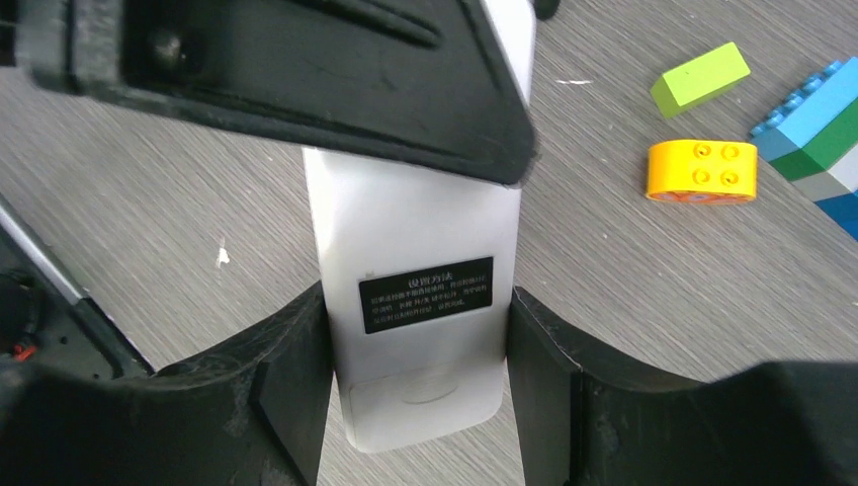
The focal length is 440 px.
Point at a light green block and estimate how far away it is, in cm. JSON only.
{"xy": [700, 77], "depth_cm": 28.3}
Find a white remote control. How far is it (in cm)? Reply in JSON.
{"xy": [415, 334], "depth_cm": 12.2}
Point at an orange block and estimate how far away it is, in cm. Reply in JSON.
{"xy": [700, 170], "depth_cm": 26.2}
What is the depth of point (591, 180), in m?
0.309
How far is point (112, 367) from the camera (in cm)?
32.9
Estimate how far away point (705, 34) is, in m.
0.309
